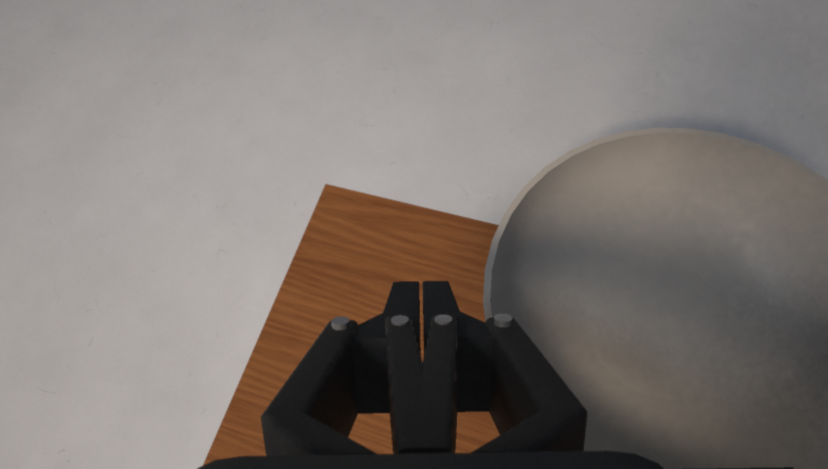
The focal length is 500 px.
I can touch the spot at pixel [351, 57] with my fingertips by moving 4.5cm left, 8.0cm up and 21.4cm forward.
I can touch the spot at pixel [248, 47] with my fingertips by moving 12.0cm left, 8.7cm up and 23.1cm forward.
For the fingertips to be even with the bowl at [677, 295], the arm must advance 8.0cm.
The spot at pixel [95, 280] lies ahead of the gripper tips, along the gripper axis, by 12.1cm.
The bowl at [677, 295] is positioned to the gripper's right.
With the gripper as reference, the spot at pixel [95, 280] sits to the left.
